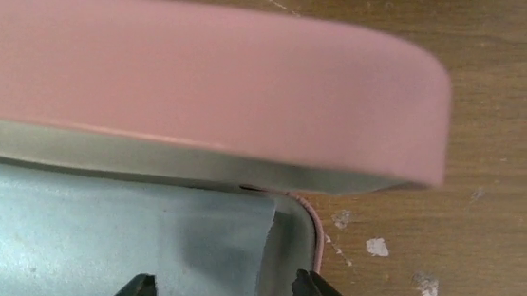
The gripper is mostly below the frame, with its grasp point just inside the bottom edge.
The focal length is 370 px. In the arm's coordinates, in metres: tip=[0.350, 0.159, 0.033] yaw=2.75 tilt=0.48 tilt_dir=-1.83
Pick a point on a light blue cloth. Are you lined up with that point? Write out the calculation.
Light blue cloth: pixel (28, 249)
Going straight down, the gripper lands at: (230, 277)
Error right in the picture ≈ -0.062 m
Error up in the picture ≈ 0.008 m
Picture right, in the arm's axes = (cos(yaw), sin(yaw)) = (cos(2.75), sin(2.75)) = (-0.924, 0.382)
Picture up, in the arm's axes = (-sin(yaw), cos(yaw)) = (-0.382, -0.924)
Move = error right × picture right + error up × picture up = -0.062 × (-0.924, 0.382) + 0.008 × (-0.382, -0.924) = (0.054, -0.031) m
Target = tip + move = (0.350, 0.159) + (0.054, -0.031) = (0.404, 0.128) m
Length of the move = √(0.054² + (-0.031)²) = 0.062 m
Lined up (within 0.02 m)? 0.062 ≥ 0.02, so no
